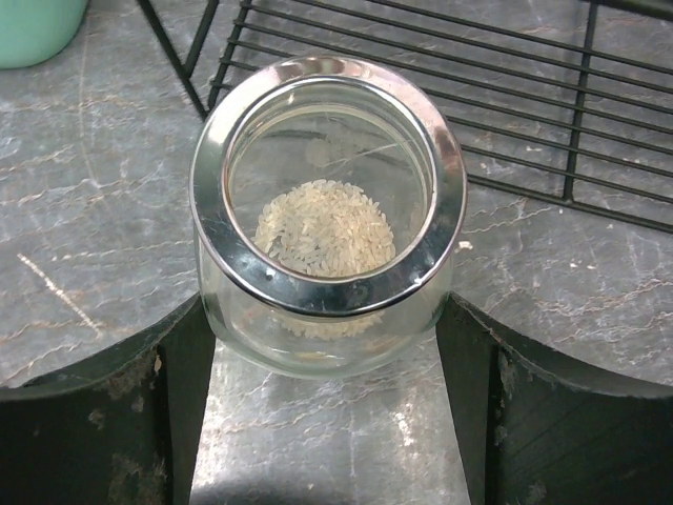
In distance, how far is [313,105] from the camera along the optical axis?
0.114 metres

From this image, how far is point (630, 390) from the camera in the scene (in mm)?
63

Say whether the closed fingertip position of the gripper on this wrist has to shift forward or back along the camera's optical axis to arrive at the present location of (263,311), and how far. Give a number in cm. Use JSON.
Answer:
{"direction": "back", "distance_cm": 3.3}

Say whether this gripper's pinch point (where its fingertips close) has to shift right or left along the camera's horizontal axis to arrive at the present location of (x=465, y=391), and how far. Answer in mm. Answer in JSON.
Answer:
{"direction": "right", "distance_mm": 40}

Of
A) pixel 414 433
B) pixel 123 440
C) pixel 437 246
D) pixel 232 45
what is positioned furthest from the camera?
pixel 232 45

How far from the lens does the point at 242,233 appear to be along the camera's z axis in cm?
9.9

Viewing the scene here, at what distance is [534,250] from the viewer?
240mm

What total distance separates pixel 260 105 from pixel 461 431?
110mm

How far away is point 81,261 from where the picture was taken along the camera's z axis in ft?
0.763

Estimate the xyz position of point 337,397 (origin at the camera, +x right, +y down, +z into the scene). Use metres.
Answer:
(0.001, 0.078, 0.222)

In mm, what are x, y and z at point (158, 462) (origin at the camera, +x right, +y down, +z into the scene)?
(-41, 49, 95)

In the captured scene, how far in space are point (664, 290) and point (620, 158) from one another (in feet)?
0.273

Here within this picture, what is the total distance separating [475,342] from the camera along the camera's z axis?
11.1 centimetres

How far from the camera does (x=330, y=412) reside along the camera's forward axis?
220 mm

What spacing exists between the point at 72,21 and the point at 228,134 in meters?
0.223

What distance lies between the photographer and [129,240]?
236 millimetres

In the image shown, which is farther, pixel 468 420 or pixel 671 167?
pixel 671 167

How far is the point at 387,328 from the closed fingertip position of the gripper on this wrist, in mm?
31

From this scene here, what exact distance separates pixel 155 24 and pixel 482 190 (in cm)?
18.9

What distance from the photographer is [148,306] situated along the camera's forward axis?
229mm

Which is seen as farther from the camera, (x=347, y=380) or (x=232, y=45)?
(x=232, y=45)

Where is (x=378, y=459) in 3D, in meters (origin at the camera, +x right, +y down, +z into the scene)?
(0.023, 0.109, 0.216)

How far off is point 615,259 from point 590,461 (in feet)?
0.718

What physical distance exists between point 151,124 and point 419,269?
215 millimetres

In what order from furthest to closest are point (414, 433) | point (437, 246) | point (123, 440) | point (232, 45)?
point (232, 45) > point (414, 433) > point (437, 246) > point (123, 440)

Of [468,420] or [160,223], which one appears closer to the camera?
[468,420]

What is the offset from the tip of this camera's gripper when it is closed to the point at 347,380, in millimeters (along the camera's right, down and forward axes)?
(9, 51, 74)
